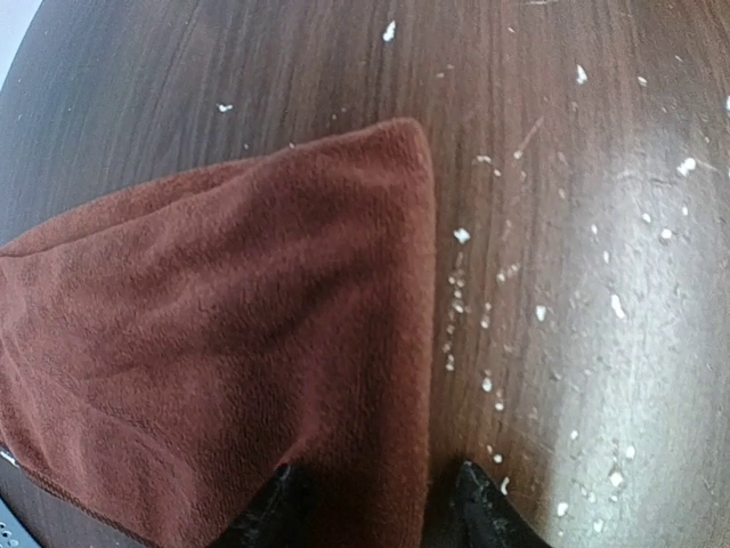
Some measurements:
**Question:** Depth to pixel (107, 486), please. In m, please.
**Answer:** around 0.134 m

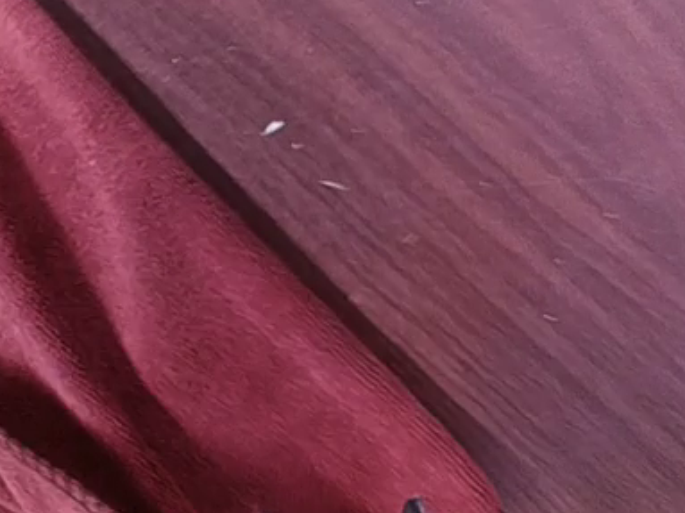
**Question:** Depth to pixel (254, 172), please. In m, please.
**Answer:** around 0.166 m

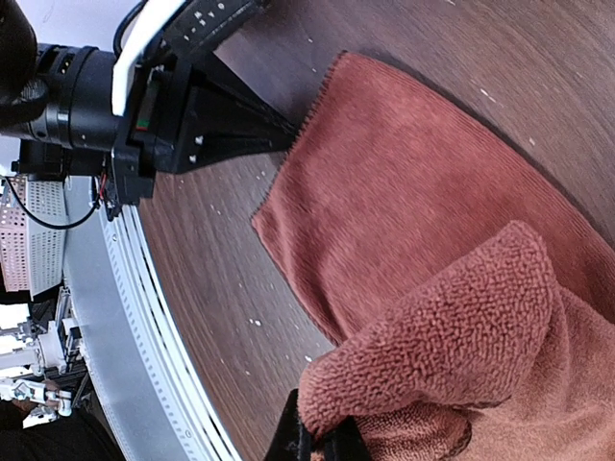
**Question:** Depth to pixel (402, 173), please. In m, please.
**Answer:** around 0.167 m

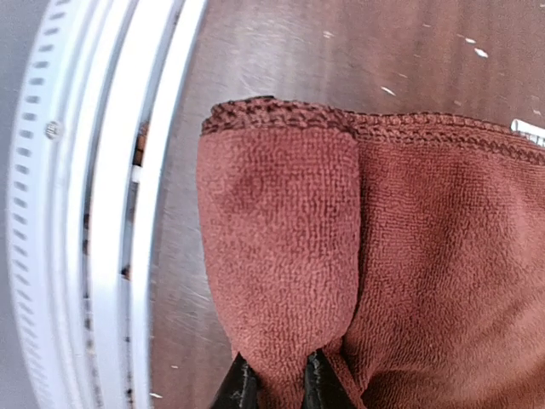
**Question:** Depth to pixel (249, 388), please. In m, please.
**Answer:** around 0.068 m

